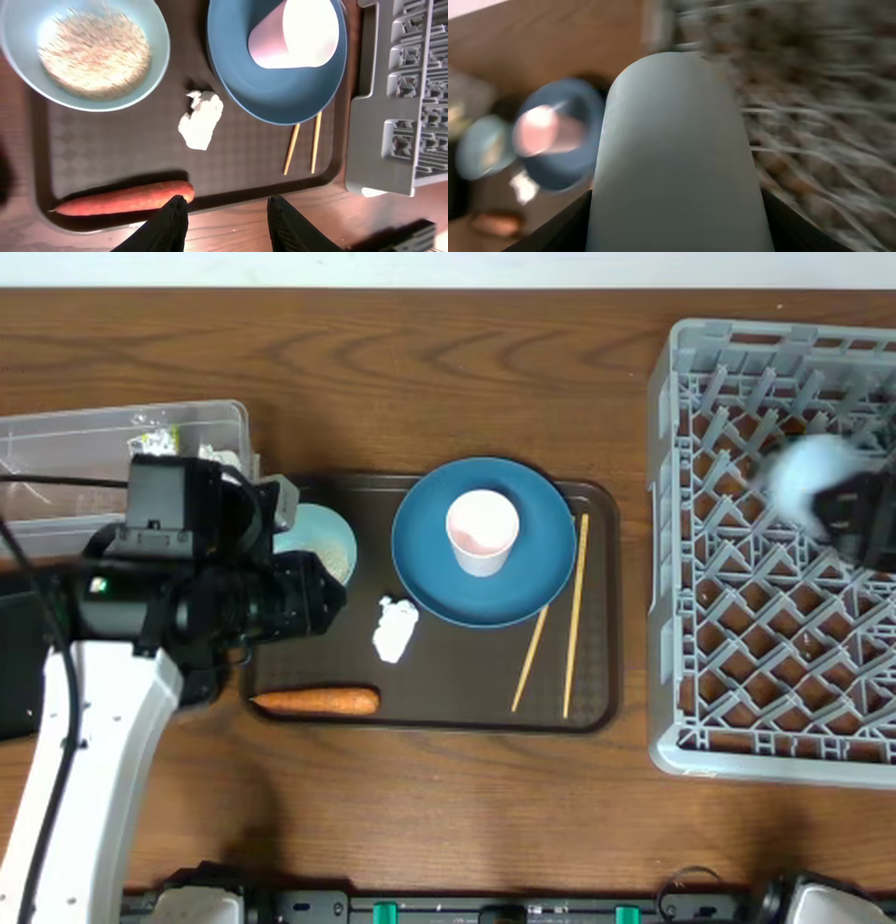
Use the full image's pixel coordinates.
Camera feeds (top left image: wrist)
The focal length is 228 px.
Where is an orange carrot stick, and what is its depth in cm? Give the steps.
Position in the image: (123, 200)
Edge pixels: (120, 189), (124, 212)
Size in pixels = √((124 − 120)² + (212 − 189)²) = 23 px
True size ≈ 2.3 cm
Depth = focal length × true size / size in pixels = 228 × 2.3 / 23 = 22.8 cm
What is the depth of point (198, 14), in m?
0.27
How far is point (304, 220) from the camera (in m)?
0.07
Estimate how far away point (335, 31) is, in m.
0.24
